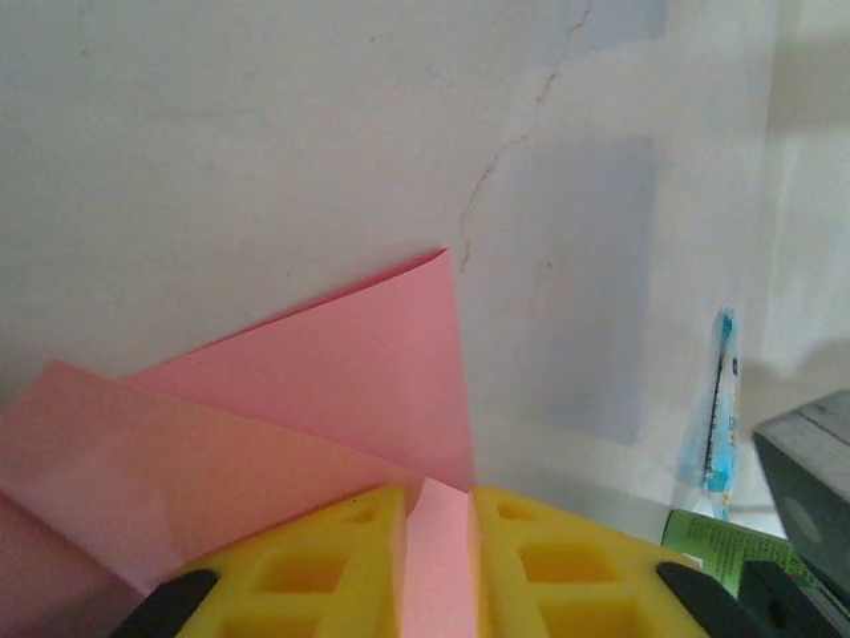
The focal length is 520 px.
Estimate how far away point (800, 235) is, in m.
0.573
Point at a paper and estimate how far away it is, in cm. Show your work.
Pixel: (149, 479)
Opposite edges: (177, 567), (222, 414)
Span in the image = √((222 - 177)² + (567 - 414)²) = 159 px
Physical span ≈ 2.1 cm
Distance from the camera = focal length · physical span / span in the image = 520 · 2.1 / 159 = 6.9 cm
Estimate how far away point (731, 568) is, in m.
0.296
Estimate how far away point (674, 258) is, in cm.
27.0
